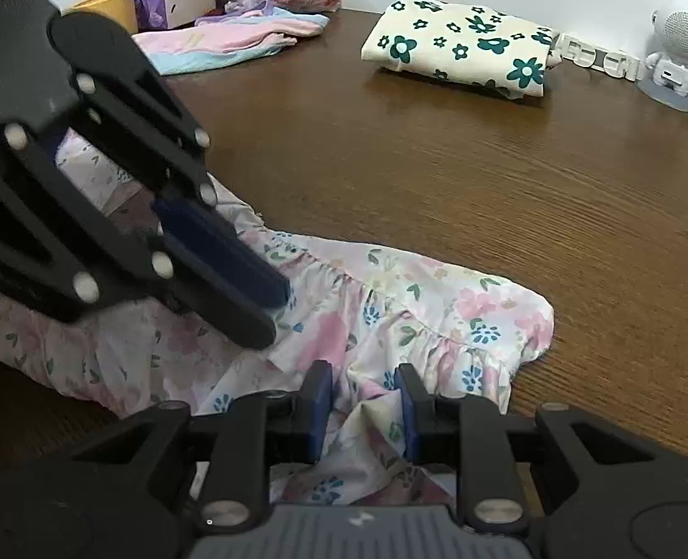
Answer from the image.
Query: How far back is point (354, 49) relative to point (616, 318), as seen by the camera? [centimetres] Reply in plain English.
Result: From the camera, point (354, 49) is more distant than point (616, 318) by 27.9 centimeters.
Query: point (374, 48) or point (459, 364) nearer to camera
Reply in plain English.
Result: In the depth comparison of point (374, 48) and point (459, 364), the closer one is point (459, 364).
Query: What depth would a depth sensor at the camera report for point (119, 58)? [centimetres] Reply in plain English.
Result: The distance from the camera to point (119, 58) comes out to 15.6 centimeters.
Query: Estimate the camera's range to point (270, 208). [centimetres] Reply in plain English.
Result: Point (270, 208) lies at roughly 25.6 centimeters from the camera.
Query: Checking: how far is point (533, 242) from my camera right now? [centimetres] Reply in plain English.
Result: The camera is separated from point (533, 242) by 23.4 centimeters.
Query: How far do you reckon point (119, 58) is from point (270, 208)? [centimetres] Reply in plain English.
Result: The estimated distance from point (270, 208) to point (119, 58) is 12.1 centimeters.
